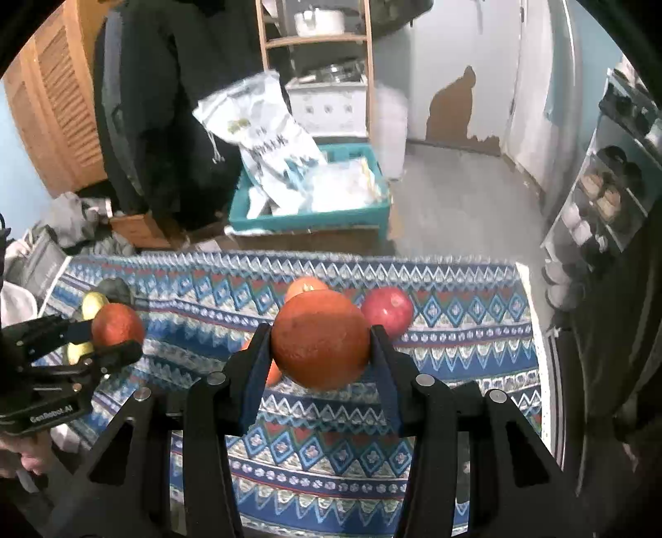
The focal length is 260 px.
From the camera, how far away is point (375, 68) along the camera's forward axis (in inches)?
28.76

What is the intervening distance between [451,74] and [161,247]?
1.762 metres

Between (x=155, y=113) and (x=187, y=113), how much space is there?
86 mm

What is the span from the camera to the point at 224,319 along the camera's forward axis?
0.366 m

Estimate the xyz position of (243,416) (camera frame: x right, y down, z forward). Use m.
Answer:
(-0.023, 0.045, 0.066)

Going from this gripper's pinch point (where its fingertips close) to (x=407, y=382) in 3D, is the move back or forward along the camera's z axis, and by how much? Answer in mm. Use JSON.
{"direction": "back", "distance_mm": 53}

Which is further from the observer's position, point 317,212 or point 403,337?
point 317,212

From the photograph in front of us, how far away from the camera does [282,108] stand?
53.7cm

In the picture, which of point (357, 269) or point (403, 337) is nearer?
point (403, 337)

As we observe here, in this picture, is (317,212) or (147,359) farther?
(317,212)

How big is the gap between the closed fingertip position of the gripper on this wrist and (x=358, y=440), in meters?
0.215

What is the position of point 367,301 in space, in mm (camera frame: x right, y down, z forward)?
(60, 43, 319)

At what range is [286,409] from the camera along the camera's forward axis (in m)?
0.288

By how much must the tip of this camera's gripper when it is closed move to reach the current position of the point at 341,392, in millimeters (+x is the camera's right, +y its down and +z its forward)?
(26, 123, 169)

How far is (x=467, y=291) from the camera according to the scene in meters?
0.344

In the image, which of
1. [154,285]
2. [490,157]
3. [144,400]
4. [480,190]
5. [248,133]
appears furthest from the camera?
[490,157]

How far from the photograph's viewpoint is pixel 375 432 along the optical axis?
258 mm

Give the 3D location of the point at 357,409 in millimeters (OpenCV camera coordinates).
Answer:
(47, 176, 282)

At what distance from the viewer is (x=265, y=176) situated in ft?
1.845

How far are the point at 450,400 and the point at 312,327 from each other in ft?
0.197

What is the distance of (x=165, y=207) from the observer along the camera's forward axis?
60.8 centimetres

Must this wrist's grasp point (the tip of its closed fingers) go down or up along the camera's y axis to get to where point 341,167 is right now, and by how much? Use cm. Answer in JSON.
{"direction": "up", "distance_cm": 24.9}

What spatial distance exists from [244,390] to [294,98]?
71.7 centimetres

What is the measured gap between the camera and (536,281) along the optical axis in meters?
0.739

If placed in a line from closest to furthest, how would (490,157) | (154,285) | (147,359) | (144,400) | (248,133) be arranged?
(144,400) < (147,359) < (154,285) < (248,133) < (490,157)

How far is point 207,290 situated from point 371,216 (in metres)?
0.353

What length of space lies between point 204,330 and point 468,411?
1.211ft
